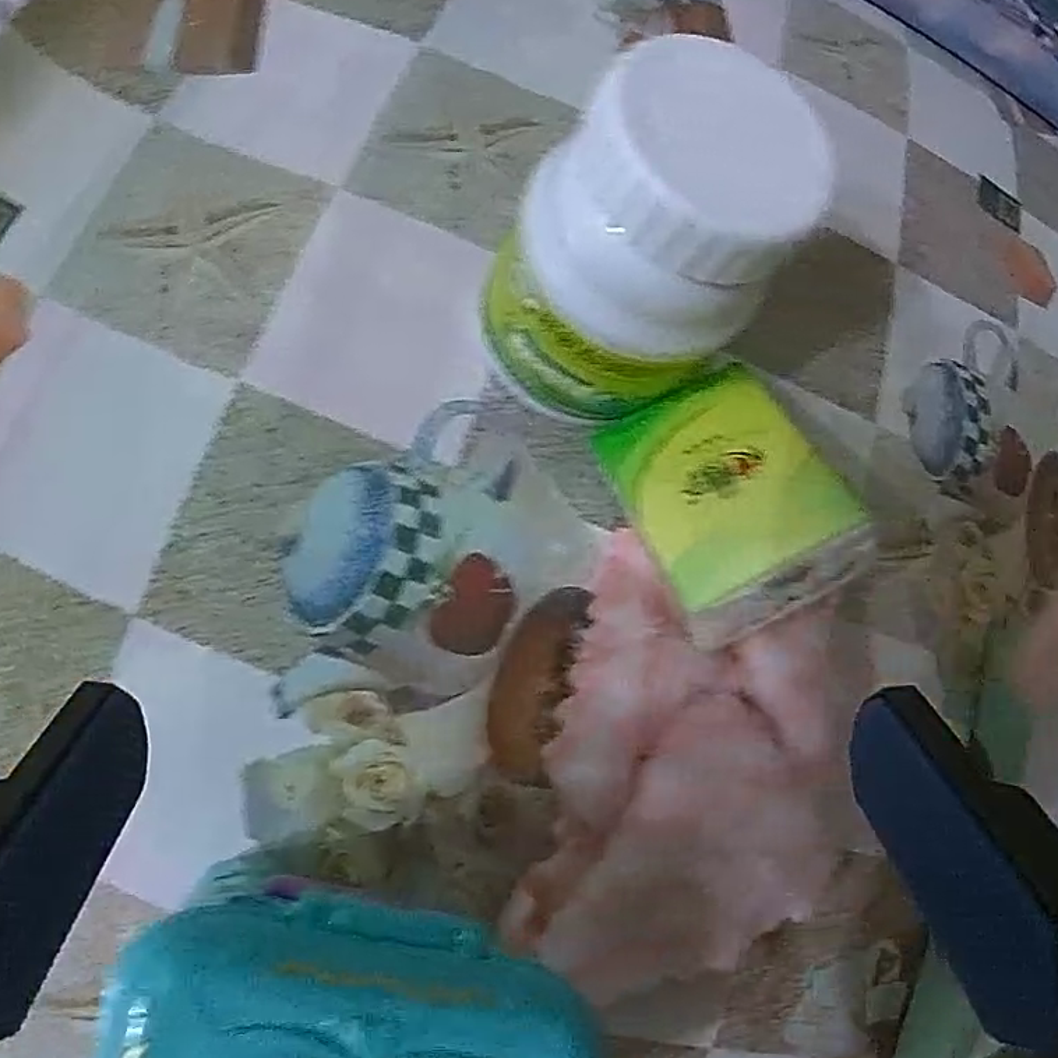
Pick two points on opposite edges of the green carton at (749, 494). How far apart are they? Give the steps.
Physical span ≈ 4.7 cm
Edges: (644, 546), (825, 457)
Span in pixels = √((825 − 644)² + (546 − 457)²) = 202 px
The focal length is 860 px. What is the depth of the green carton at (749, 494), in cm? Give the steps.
Distance = focal length × physical span / span in pixels = 860 × 4.7 / 202 = 20.0 cm
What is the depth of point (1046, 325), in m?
0.29
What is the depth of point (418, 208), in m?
0.24
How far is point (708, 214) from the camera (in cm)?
14.2
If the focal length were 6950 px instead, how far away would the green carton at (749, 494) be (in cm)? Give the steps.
Distance = focal length × physical span / span in pixels = 6950 × 4.7 / 202 = 161.7 cm
